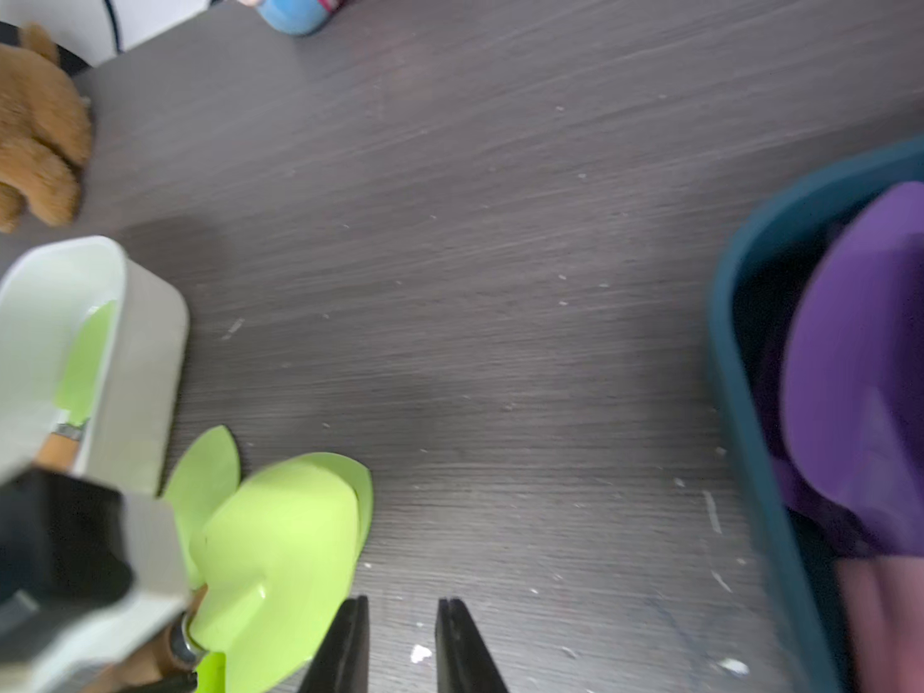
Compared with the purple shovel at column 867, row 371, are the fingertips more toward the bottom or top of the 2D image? The fingertips are closer to the bottom edge than the purple shovel at column 867, row 371.
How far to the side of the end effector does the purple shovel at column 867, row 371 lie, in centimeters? Something like 15.1 cm to the right.
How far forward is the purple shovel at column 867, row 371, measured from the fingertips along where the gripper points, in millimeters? 65 mm ahead.
